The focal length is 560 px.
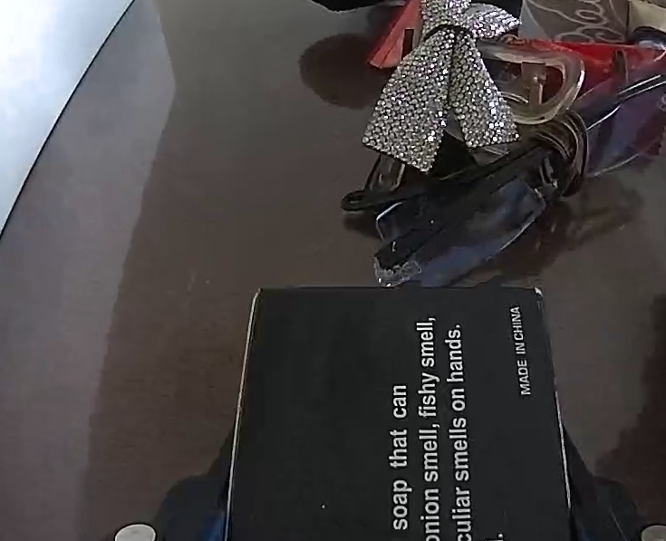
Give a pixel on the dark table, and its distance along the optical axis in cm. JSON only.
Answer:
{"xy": [91, 294], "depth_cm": 16.5}

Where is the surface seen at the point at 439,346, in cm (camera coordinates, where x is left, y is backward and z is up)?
(-2.0, -10.3, -1.4)

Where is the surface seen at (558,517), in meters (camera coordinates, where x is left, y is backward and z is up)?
(-0.036, -0.080, -0.041)

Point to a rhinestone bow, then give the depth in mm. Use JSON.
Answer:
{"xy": [444, 68], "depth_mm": 144}

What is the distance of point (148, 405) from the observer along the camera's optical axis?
0.139 m

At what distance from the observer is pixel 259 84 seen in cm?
23.0

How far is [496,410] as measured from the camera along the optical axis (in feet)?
0.308

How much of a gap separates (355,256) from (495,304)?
0.207 feet

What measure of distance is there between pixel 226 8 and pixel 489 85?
203 millimetres

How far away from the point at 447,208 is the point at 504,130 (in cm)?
2.7

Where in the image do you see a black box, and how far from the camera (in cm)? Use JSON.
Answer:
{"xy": [399, 521], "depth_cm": 8.3}

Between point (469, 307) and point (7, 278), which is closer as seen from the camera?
point (469, 307)

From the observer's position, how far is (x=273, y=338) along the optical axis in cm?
10.9

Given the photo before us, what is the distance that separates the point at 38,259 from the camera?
0.177m

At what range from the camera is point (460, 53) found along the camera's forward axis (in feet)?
0.477

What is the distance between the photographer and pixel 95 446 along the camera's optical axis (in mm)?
133

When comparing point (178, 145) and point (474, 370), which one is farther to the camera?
point (178, 145)

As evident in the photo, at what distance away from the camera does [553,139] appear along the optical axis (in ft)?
0.473

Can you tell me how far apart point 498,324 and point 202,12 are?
0.871 ft
